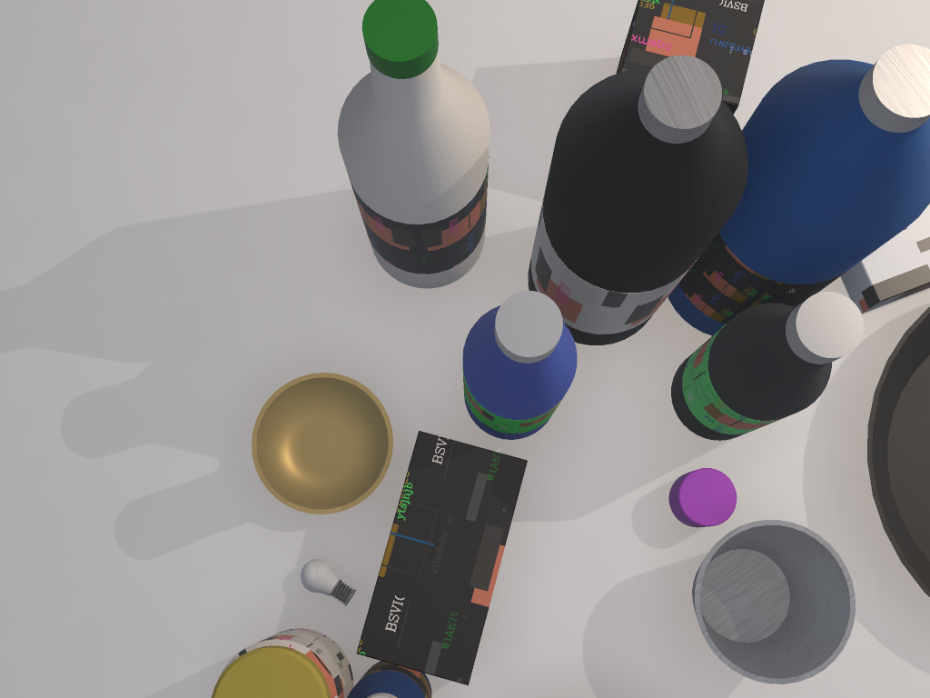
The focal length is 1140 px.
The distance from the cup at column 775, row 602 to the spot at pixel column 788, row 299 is 20.3 cm.
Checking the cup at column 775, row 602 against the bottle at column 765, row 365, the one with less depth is the bottle.
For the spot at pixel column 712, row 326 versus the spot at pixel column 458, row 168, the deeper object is the spot at pixel column 712, row 326.
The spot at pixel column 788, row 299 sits 61.8 cm from the camera.
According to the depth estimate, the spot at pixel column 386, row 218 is 59.6 cm from the camera.
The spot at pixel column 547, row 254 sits 60.9 cm from the camera.
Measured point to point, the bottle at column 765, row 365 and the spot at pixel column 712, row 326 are 15.9 cm apart.
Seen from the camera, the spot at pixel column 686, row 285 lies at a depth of 68.9 cm.
